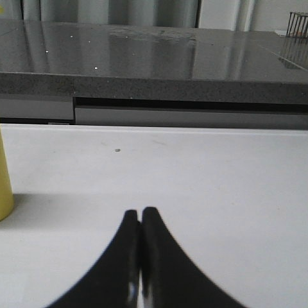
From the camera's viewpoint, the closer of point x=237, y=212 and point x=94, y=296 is point x=94, y=296.
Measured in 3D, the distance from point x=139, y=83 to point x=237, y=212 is 272 mm.
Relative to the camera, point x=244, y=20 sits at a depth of 1077 mm.
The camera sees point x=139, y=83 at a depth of 539 mm.
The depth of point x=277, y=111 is 612 mm.
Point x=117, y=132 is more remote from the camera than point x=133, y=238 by 475 mm.
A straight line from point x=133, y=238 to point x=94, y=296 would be 27 mm long.
